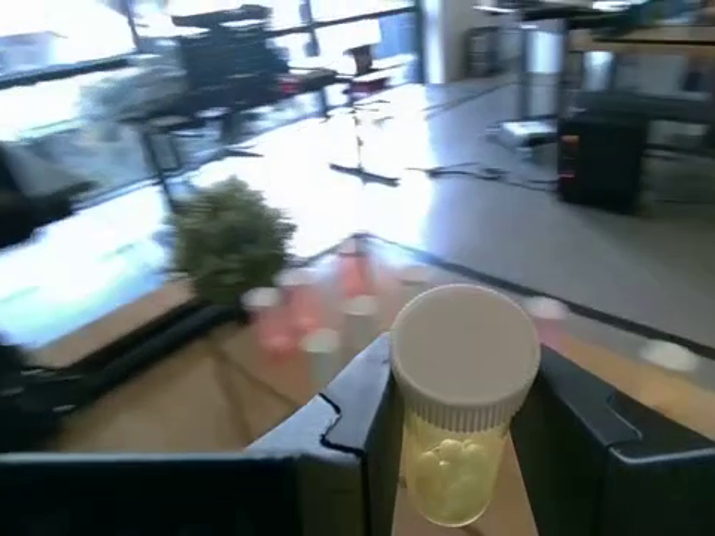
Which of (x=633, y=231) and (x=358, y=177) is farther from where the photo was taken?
(x=358, y=177)

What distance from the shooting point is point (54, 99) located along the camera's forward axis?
10.315 feet

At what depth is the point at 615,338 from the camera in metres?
1.75

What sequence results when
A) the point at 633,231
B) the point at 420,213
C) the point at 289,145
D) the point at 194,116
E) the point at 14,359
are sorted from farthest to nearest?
the point at 289,145, the point at 420,213, the point at 633,231, the point at 194,116, the point at 14,359

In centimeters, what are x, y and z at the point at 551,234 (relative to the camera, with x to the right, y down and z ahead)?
(104.0, -17.9, 247.2)

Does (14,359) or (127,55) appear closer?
(14,359)

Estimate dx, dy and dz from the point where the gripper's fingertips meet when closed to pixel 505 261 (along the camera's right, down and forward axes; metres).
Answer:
(0.710, -0.051, 2.201)

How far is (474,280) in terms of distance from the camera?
2212mm

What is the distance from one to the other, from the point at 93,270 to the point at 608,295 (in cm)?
264.4

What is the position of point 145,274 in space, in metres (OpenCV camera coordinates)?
(-1.106, 0.036, 2.671)

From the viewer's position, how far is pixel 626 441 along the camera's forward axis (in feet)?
0.18

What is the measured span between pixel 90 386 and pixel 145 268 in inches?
88.05

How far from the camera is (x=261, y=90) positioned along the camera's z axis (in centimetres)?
236.0

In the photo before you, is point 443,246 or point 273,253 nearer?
point 273,253

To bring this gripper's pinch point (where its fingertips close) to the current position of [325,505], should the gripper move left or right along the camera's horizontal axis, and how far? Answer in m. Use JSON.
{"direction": "left", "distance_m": 0.026}

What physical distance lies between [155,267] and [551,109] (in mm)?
3168

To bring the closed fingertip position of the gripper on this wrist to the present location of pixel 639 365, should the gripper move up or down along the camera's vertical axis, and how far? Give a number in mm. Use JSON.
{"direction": "down", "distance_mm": 62}

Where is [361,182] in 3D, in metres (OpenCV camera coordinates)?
(0.037, -0.590, 3.344)

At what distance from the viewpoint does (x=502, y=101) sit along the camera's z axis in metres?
4.60

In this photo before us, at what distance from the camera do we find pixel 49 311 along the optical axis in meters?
2.48

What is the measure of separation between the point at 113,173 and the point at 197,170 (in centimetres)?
58.0

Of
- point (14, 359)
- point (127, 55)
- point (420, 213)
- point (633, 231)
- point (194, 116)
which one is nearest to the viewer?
point (14, 359)

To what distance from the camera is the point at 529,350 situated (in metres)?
0.08

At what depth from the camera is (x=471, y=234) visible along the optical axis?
257.5 cm

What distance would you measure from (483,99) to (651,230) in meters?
2.83

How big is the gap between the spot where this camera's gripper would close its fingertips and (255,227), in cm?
53.9

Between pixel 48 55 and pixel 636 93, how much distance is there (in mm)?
3498
